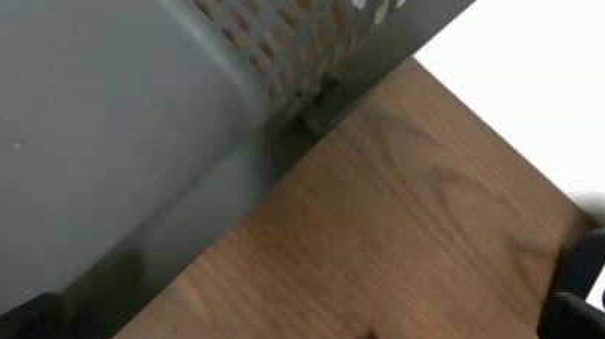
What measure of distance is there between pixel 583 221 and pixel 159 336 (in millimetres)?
473

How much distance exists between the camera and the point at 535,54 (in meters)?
0.461

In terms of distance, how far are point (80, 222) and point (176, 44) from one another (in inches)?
6.50

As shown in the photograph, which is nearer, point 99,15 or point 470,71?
point 99,15

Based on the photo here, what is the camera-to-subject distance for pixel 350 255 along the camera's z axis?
17.70 inches

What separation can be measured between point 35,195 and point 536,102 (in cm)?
46.8

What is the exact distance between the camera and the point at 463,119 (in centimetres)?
54.5

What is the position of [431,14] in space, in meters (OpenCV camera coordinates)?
(0.049, -0.059, 0.184)

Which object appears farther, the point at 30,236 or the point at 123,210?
the point at 123,210

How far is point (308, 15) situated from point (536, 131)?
0.322 meters

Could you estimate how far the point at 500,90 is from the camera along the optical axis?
1.699ft

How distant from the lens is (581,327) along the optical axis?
0.082m

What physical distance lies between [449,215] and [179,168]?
0.906 feet

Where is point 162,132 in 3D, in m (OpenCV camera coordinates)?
(-0.112, -0.030, 0.388)

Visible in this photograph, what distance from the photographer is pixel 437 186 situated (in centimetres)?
50.5

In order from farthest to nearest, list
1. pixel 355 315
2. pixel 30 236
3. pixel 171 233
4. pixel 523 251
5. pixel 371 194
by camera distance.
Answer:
1. pixel 523 251
2. pixel 371 194
3. pixel 355 315
4. pixel 30 236
5. pixel 171 233

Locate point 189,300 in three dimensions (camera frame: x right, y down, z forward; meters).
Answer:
(-0.090, 0.104, 0.392)

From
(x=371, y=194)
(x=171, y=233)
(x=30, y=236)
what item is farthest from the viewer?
(x=371, y=194)

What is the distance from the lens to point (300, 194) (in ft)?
1.481

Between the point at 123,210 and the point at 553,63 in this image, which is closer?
the point at 123,210

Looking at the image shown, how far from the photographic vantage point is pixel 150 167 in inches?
14.90

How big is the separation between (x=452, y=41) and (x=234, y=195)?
17.10 inches

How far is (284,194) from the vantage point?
0.446 m
